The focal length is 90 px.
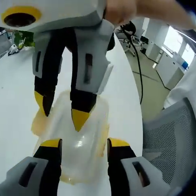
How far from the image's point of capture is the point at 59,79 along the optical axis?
0.959 feet

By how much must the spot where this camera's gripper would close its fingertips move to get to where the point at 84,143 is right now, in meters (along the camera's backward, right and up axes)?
(-0.064, -0.015, -0.057)

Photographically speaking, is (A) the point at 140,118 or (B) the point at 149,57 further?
(B) the point at 149,57

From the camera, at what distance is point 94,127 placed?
215 millimetres

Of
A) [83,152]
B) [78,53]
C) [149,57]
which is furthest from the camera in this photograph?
[149,57]

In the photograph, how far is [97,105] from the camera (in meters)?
0.26

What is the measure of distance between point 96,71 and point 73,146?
0.18m

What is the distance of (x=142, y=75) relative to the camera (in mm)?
1907

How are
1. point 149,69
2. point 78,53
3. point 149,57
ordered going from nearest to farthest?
point 78,53 → point 149,69 → point 149,57

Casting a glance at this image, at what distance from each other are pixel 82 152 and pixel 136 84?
173.6 centimetres

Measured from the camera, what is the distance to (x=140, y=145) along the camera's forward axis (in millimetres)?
200

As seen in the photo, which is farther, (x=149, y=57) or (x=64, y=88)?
(x=149, y=57)

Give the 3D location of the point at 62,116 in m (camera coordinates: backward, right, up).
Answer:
(-0.216, -0.096, -0.050)

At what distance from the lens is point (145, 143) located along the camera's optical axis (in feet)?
0.72

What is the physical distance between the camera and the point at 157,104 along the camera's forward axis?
1447mm

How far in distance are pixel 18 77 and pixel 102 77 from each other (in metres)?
0.44

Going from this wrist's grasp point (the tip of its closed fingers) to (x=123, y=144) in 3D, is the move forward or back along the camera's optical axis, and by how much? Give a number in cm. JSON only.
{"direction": "back", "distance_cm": 4.0}

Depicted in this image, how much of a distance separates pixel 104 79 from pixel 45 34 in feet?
0.26

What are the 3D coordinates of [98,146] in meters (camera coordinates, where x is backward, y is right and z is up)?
(-0.188, 0.005, -0.116)

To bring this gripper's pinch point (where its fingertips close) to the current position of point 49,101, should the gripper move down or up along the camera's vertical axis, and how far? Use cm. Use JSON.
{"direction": "up", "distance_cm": 4.6}

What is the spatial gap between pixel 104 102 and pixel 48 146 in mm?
208

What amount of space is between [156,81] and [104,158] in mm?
2381

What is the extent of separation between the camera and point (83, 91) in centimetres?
8.0

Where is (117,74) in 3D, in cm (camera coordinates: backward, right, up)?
(-36.1, 8.5, 10.1)

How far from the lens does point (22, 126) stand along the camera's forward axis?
0.17m

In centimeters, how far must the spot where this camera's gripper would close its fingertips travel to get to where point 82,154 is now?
9.5

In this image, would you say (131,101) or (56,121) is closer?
(56,121)
